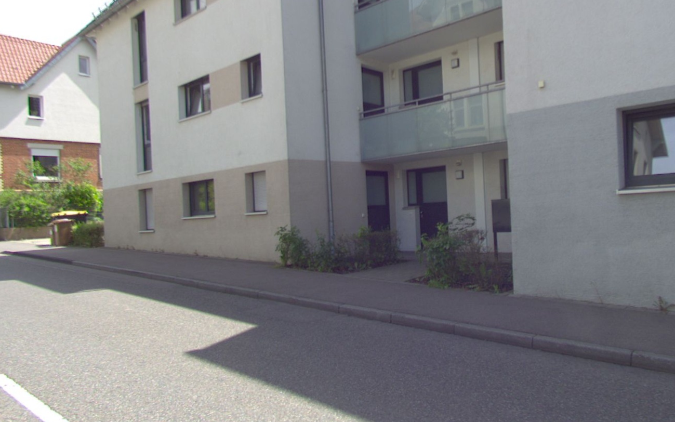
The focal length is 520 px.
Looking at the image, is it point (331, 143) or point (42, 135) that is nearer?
point (331, 143)

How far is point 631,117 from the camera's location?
6641 millimetres

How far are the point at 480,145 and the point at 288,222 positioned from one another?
4.74 meters

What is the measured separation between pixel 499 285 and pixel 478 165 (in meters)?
5.54

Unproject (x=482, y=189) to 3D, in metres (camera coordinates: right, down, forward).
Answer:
(3.65, -0.53, 12.72)

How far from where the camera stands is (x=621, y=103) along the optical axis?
253 inches

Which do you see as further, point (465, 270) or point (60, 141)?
point (60, 141)

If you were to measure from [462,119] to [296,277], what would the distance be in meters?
5.13

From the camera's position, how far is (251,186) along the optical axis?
13.7m

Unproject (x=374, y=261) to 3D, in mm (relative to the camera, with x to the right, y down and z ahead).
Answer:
(843, 1098, 11478)

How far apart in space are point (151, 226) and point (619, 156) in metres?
15.2

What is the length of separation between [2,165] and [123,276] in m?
21.7

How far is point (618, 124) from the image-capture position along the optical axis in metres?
6.48

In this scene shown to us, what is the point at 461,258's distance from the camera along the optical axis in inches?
329

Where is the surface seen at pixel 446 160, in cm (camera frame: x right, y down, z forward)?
(292, -130, 1357)

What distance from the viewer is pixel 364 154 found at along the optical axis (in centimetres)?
1391

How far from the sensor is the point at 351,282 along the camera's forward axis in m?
9.37

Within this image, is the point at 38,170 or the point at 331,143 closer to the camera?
the point at 331,143

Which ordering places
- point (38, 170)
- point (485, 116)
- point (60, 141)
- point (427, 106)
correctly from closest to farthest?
1. point (485, 116)
2. point (427, 106)
3. point (38, 170)
4. point (60, 141)

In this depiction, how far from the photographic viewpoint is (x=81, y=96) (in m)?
32.1

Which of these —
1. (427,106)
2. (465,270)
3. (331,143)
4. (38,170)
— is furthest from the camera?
(38,170)

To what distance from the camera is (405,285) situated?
872 cm

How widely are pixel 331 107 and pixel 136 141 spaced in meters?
8.19
